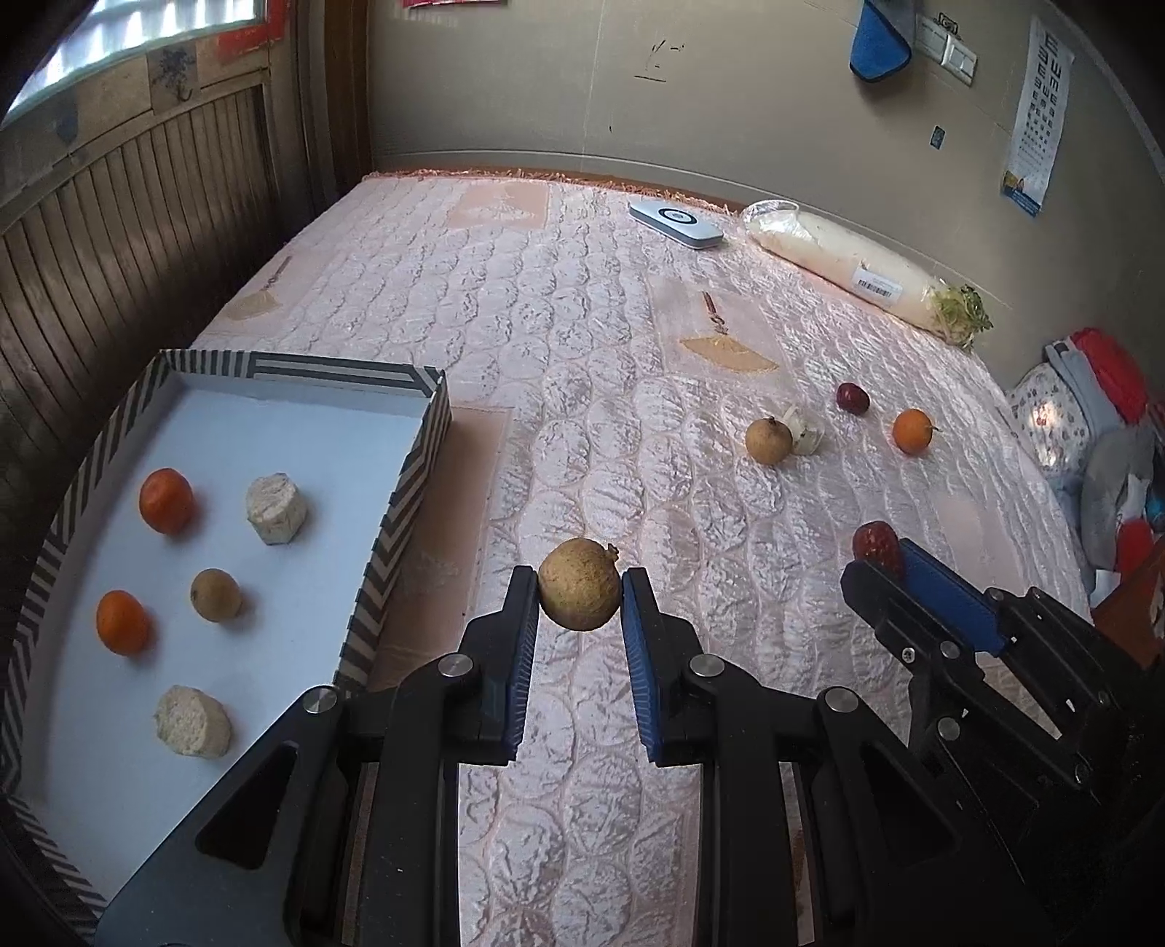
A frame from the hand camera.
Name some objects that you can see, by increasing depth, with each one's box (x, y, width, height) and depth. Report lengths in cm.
1. white yam piece: [246, 473, 61, 72], 16.8 cm
2. plastic-wrapped white vegetable: [780, 405, 44, 50], 24.1 cm
3. small orange fruit: [893, 409, 42, 46], 25.4 cm
4. plastic-wrapped white vegetable: [743, 200, 248, 148], 37.1 cm
5. white electronic device: [629, 199, 94, 50], 39.8 cm

